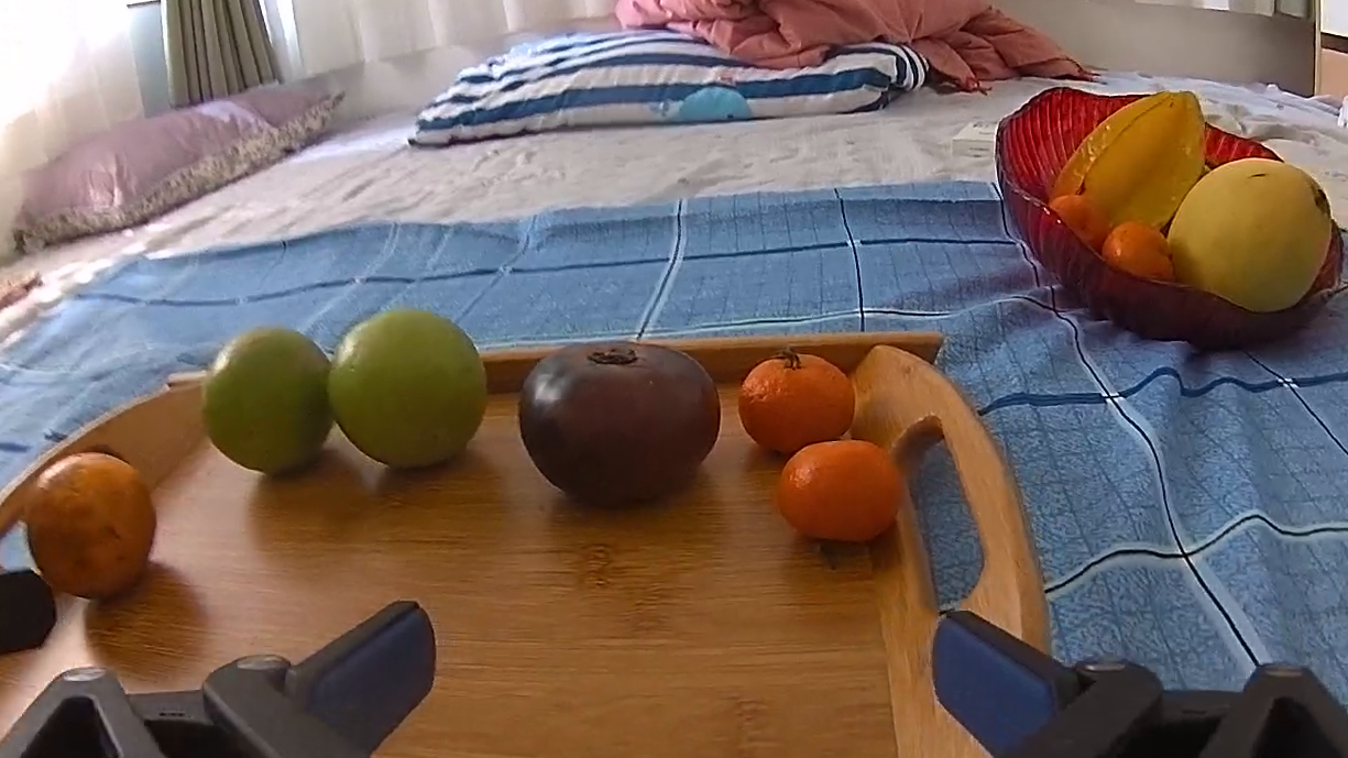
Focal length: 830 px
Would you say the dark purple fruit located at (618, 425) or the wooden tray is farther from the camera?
the dark purple fruit
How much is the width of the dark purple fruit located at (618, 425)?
64 millimeters
